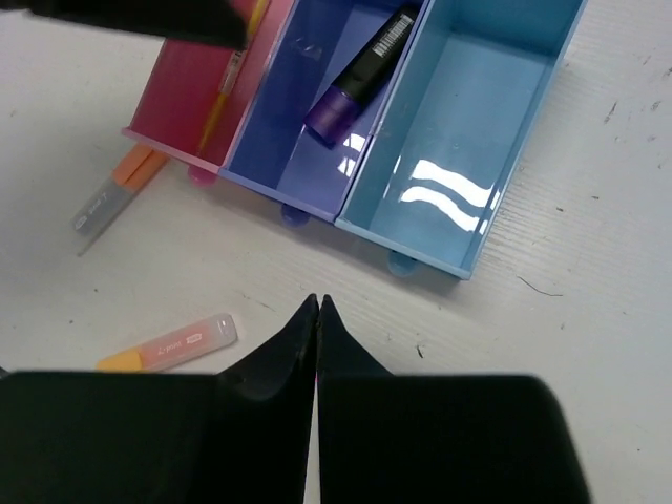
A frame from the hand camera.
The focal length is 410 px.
how far is the grey-orange marker located at (110,196) in front of gripper along the direction its pointing
Give it in inches.
=> The approach-axis offset between the TCP and the grey-orange marker located at (110,196) is 6.3 inches.
Q: how far are the fingertips from the purple-capped black marker located at (363,79) (inches)?
=> The purple-capped black marker located at (363,79) lies roughly 7.5 inches from the fingertips.
If the end effector travels 3.1 inches straight along where it's pointed, does it stop short of the blue bin located at (294,159)? True or false?
=> true
Which is the shorter reach from the fingertips, the yellow stick located at (226,89) or the cyan bin located at (462,126)?
=> Out of the yellow stick located at (226,89) and the cyan bin located at (462,126), the TCP is closer to the cyan bin.
Give me the side offset to the orange-pink highlighter located at (168,344), measured from the fingertips. Give it in inches.
=> The horizontal offset in the image from the tool tip to the orange-pink highlighter located at (168,344) is 4.7 inches left.
Does the TCP fall short of the pink bin located at (183,100) after 4.3 inches along its heading? True or false?
=> true
By how much should the gripper move forward to bring its tips level with the orange-pink highlighter located at (168,344) (inches)?
=> In the gripper's forward direction, the gap from the tips to the orange-pink highlighter located at (168,344) measures 2.3 inches.
